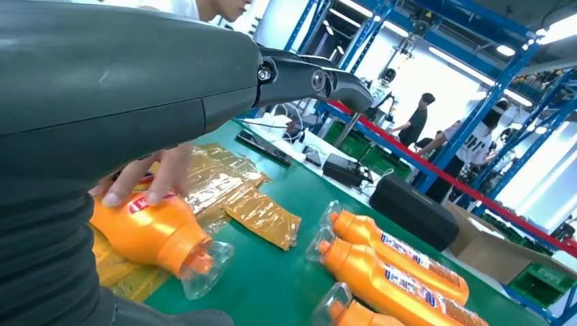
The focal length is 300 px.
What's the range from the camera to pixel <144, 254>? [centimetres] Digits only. 27.5
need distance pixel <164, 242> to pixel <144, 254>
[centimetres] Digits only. 2.3
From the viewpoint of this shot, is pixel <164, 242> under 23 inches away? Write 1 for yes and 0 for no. 1
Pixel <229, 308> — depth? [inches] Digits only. 12.1
